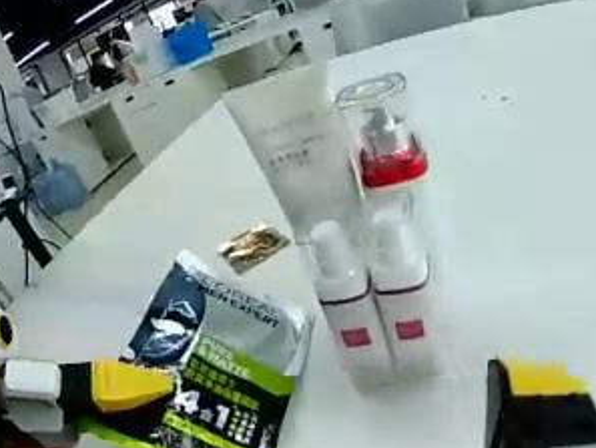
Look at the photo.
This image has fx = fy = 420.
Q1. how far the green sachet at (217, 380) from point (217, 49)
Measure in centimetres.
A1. 286.7

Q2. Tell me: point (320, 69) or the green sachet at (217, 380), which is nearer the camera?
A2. point (320, 69)

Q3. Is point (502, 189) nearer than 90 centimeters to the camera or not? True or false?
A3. True.

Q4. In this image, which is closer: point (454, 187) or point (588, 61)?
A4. point (454, 187)

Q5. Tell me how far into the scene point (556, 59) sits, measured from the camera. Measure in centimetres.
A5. 55.9

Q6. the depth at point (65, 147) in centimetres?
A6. 332.3

